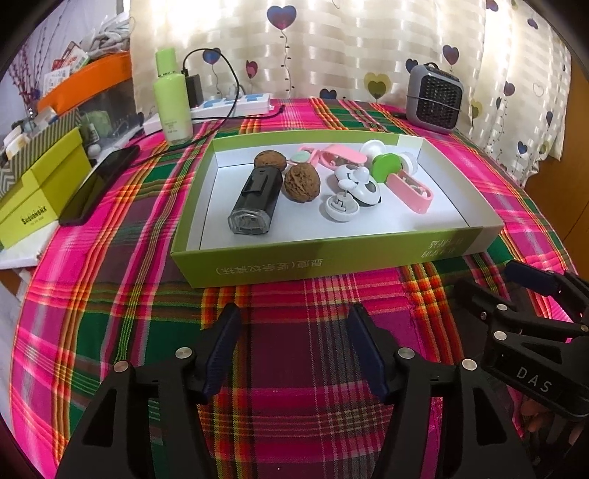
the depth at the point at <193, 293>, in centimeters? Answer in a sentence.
The distance between the lens and the point at <193, 293> is 13.1cm.
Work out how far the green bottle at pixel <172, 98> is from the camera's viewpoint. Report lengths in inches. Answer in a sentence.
Looking through the camera, the green bottle at pixel <172, 98> is about 8.9in away.
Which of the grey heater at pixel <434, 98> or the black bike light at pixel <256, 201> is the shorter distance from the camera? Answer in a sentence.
Comparing the grey heater at pixel <434, 98> and the black bike light at pixel <256, 201>, the smaller distance from the camera belongs to the black bike light.
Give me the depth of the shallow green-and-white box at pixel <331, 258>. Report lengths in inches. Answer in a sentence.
From where the picture was taken, the shallow green-and-white box at pixel <331, 258> is about 4.8in away.
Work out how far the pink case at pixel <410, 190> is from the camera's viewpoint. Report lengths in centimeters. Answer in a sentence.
Relative to the camera, the pink case at pixel <410, 190> sits at a depth of 17.5cm.
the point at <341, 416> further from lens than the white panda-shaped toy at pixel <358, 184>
no
